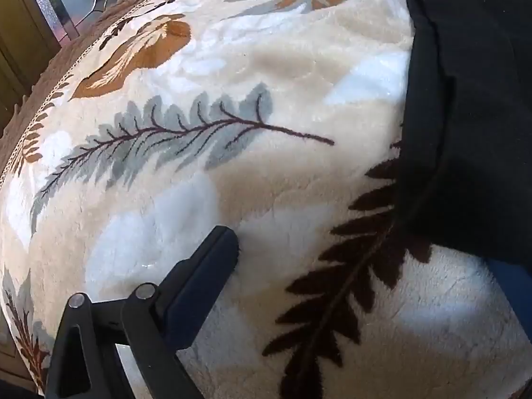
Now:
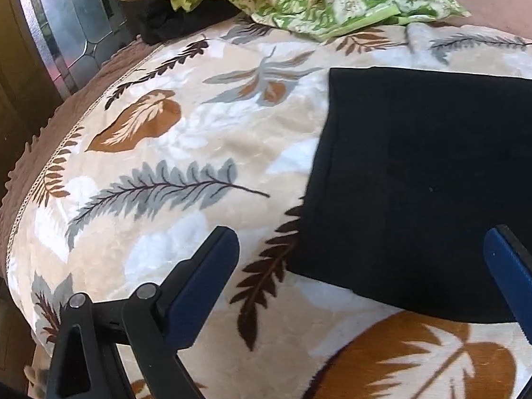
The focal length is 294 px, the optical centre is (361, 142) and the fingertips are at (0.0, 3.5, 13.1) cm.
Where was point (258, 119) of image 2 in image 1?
[309, 23]
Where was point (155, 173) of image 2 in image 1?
[142, 114]
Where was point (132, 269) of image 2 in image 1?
[94, 273]
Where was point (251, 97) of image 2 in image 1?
[292, 8]
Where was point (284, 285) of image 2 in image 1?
[374, 319]
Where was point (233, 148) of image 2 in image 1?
[267, 67]
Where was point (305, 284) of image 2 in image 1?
[411, 314]
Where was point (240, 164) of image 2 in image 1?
[278, 91]
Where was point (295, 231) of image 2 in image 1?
[390, 207]
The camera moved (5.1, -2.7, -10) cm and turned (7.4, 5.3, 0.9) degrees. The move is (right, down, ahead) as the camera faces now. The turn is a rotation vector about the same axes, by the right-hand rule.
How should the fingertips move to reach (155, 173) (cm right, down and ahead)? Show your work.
Match in image 1: (142, 114)
Lens distortion: too large to triangulate
Depth ≈ 23.8 cm
Right of the camera ≈ -20.5 cm
Down from the camera ≈ 3.0 cm
Offset = (right, down, depth) - fingertips = (-20.5, 3.0, 23.8) - (0.0, 3.5, 13.1) = (-20.5, -0.5, 10.7) cm
Between the fingers? no
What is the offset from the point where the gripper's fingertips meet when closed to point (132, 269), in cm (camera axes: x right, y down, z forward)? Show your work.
Match in image 1: (94, 273)
Lens distortion: large, but it has little effect on this depth
Without the rotation = (94, 273) rotated by (-7.4, -5.3, -0.9) degrees = (18, 344)
Parallax in x = 18 - 132 = -114 px
Pixels from centre = 18 - 361 = -343 px
Depth = (focal length × move right - pixels from centre × move ahead) / parallax = (294 × 5.1 - (-343) × (-10)) / (-114) = (1499.4 - 3430) / (-114) = -1930.6 / (-114) = 16.9 cm
Right of the camera ≈ -18.8 cm
Down from the camera ≈ 10.4 cm
Offset = (right, down, depth) - fingertips = (-18.8, 10.4, 16.9) - (0.0, 3.5, 13.1) = (-18.8, 6.9, 3.8) cm
Between the fingers? no
